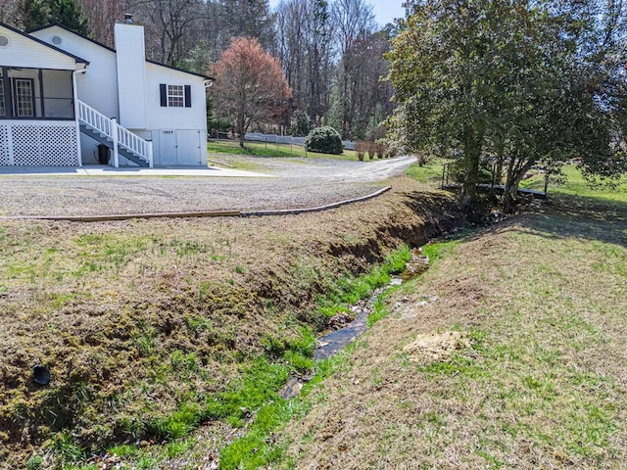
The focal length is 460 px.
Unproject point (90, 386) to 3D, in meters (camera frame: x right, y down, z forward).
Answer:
(-2.29, 1.56, 4.77)

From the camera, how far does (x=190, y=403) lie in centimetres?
511

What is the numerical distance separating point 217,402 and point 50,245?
4.07 metres

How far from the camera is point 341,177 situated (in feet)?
73.9

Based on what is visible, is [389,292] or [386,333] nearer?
[386,333]

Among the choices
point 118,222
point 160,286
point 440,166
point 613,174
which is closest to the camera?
point 160,286

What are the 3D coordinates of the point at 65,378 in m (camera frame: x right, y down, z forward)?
(-2.51, 1.45, 4.68)

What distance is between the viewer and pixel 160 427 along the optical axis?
4.77m

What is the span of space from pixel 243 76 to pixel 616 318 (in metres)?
34.1

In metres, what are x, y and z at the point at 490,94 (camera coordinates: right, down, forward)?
(5.48, -4.36, 14.39)

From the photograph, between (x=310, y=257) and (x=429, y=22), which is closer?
(x=310, y=257)

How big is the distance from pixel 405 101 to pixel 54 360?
559 inches

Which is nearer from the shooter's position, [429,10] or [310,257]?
[310,257]

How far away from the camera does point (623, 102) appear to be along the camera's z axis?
14242mm

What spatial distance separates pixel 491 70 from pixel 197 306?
1187 centimetres

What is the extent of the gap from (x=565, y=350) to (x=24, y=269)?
269 inches

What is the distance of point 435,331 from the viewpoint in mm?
5750

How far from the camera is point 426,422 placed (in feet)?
12.8

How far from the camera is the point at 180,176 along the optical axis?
1856 centimetres

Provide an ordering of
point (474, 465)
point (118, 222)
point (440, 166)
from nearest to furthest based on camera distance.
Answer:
point (474, 465) < point (118, 222) < point (440, 166)

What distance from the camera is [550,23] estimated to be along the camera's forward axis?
14.5m

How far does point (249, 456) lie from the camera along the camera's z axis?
441cm

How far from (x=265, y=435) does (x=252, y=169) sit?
22.1 metres
